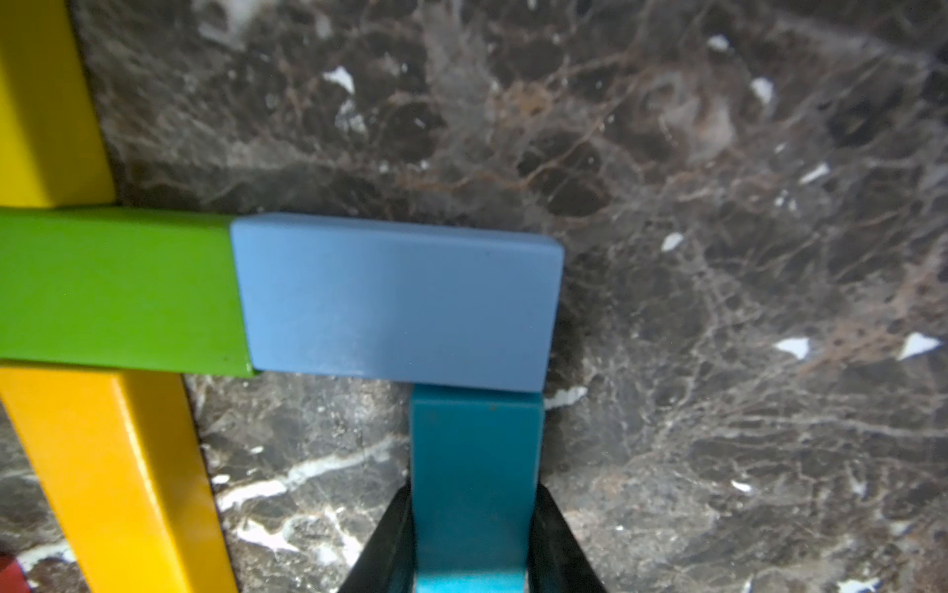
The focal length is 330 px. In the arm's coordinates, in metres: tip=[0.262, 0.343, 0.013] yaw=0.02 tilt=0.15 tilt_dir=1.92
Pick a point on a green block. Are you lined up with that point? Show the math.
Green block: pixel (117, 292)
Where the gripper would land: (471, 492)
Error right in the image ≈ -0.067 m
Error up in the image ≈ 0.059 m
Image right, in the arm's axes = (cos(yaw), sin(yaw)) = (cos(0.02), sin(0.02)) = (1.000, 0.020)
Image up, in the arm's axes = (-sin(yaw), cos(yaw)) = (-0.020, 1.000)
Move = error right · image right + error up · image up = -0.067 · (1.000, 0.020) + 0.059 · (-0.020, 1.000) = (-0.068, 0.058) m
Goal = tip + move = (0.262, 0.343) + (-0.068, 0.058) = (0.194, 0.401) m
Length of the move = √((-0.068)² + 0.058²) = 0.089 m
Lined up (within 0.02 m)? 0.089 ≥ 0.02, so no
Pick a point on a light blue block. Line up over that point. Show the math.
Light blue block: pixel (401, 302)
Where the gripper would land: (471, 492)
Error right in the image ≈ -0.013 m
Error up in the image ≈ 0.058 m
Image right, in the arm's axes = (cos(yaw), sin(yaw)) = (cos(0.02), sin(0.02)) = (1.000, 0.020)
Image up, in the arm's axes = (-sin(yaw), cos(yaw)) = (-0.020, 1.000)
Move = error right · image right + error up · image up = -0.013 · (1.000, 0.020) + 0.058 · (-0.020, 1.000) = (-0.014, 0.058) m
Goal = tip + move = (0.262, 0.343) + (-0.014, 0.058) = (0.248, 0.401) m
Length of the move = √((-0.014)² + 0.058²) = 0.060 m
Lined up before the move (within 0.02 m)? 0.060 ≥ 0.02, so no
